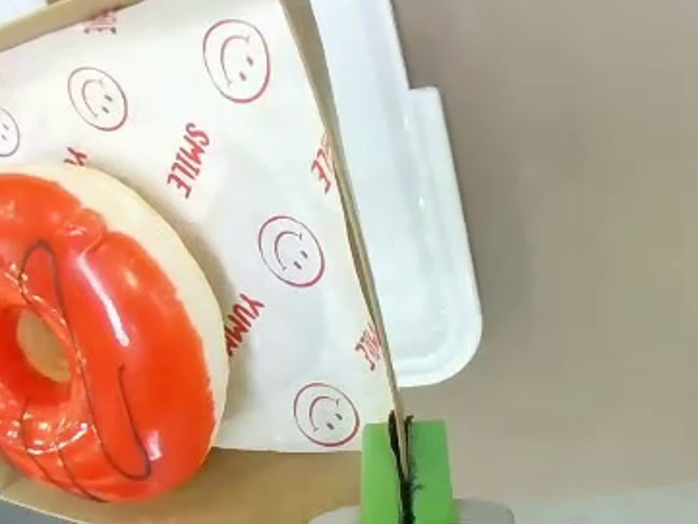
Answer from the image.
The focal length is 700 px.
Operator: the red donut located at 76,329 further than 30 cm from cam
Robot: no
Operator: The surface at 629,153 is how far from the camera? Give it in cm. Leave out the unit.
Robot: 37.1
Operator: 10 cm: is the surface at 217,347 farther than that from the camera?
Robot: yes
